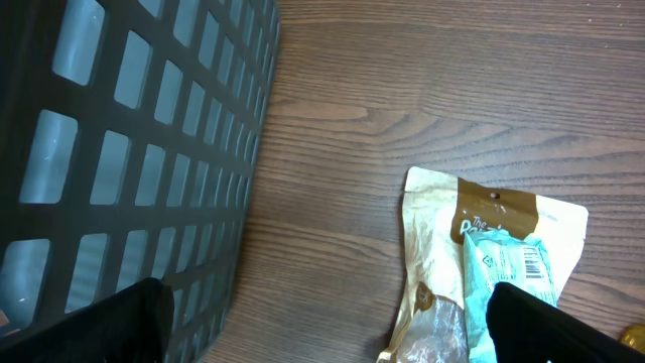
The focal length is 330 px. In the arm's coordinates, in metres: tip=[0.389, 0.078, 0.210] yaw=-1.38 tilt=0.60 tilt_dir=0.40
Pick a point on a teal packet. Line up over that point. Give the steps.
Teal packet: pixel (509, 267)
Going straight down, the gripper lands at: (354, 247)
Gap right in the image ≈ 0.118 m
Gap up in the image ≈ -0.010 m
Image right, in the arm's axes = (cos(yaw), sin(yaw)) = (cos(-1.38), sin(-1.38)) = (0.190, -0.982)
Image up, in the arm's axes = (-sin(yaw), cos(yaw)) = (0.982, 0.190)
Move = gap right × image right + gap up × image up = 0.118 × (0.190, -0.982) + (-0.010) × (0.982, 0.190) = (0.013, -0.118) m
New position = tip + move = (0.389, 0.078) + (0.013, -0.118) = (0.402, -0.040) m
Length of the move = √(0.013² + (-0.118)²) = 0.119 m
Lined up before the move (within 0.02 m)? 0.119 ≥ 0.02, so no
